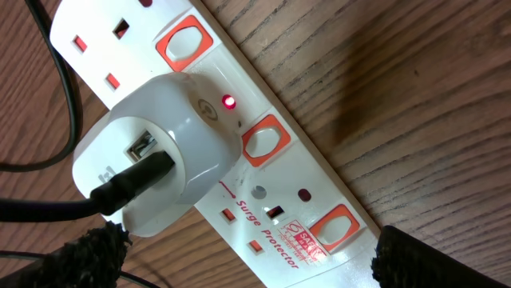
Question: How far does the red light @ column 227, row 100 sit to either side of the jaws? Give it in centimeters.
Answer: 1.1cm left

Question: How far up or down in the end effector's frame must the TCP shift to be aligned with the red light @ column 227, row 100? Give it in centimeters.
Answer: 4.1cm up

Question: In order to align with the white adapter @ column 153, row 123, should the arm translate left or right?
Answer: left

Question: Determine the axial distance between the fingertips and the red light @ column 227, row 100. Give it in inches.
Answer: about 1.6in

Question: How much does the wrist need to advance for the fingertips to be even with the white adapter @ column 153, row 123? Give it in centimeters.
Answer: about 1.0cm

